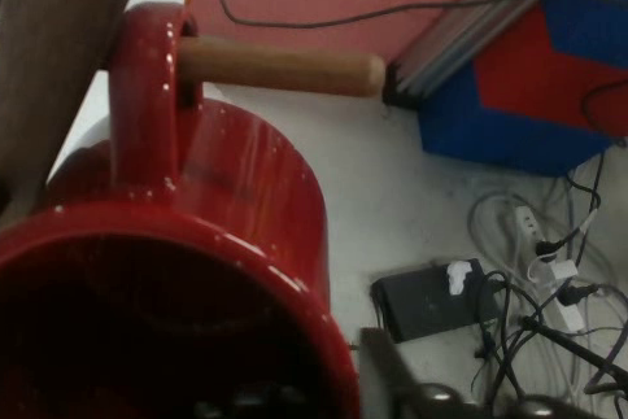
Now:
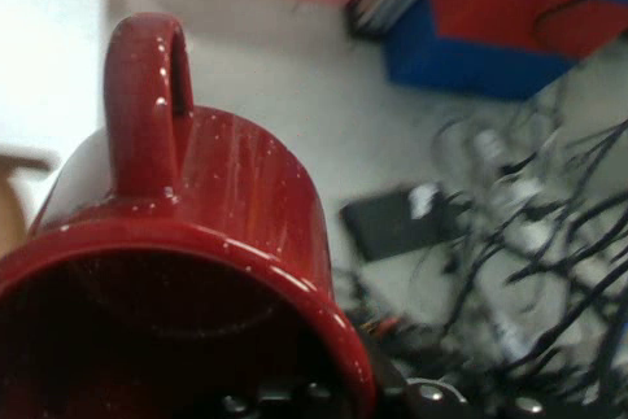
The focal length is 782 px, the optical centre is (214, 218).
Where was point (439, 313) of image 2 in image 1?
[471, 396]
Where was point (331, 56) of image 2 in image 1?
[367, 121]
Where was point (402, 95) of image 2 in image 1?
[438, 165]
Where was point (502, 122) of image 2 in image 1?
[538, 199]
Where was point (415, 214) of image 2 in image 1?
[450, 292]
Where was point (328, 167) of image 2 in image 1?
[361, 237]
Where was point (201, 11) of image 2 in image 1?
hidden
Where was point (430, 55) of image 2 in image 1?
[470, 127]
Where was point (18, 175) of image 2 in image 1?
hidden
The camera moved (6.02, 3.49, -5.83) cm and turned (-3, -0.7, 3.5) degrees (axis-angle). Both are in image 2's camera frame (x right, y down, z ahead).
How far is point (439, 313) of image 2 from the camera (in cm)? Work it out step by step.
In image 1: (471, 396)
Lens distortion: small
Without the rotation = (471, 396) rotated by (3, 0.7, -3.5) degrees = (488, 338)
Parallax in x = 488 − 439 = 49 px
Pixels from centre = 488 − 214 = 274 px
Depth = (focal length × move right − pixels from centre × move ahead) ÷ parallax = (782 × 6.02 − 274 × (-5.83)) ÷ 49 = (4707.64 − (-1597.42)) ÷ 49 = 6305.06 ÷ 49 = 128.7 cm
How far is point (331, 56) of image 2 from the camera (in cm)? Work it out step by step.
In image 1: (367, 121)
Lens distortion: small
Without the rotation = (367, 121) rotated by (3, 0.7, -3.5) degrees = (371, 69)
Parallax in x = 371 − 331 = 40 px
Pixels from centre = 371 − 214 = 157 px
Depth = (focal length × move right − pixels from centre × move ahead) ÷ parallax = (782 × 6.02 − 157 × (-5.83)) ÷ 40 = (4707.64 − (-915.31)) ÷ 40 = 5622.95 ÷ 40 = 140.6 cm
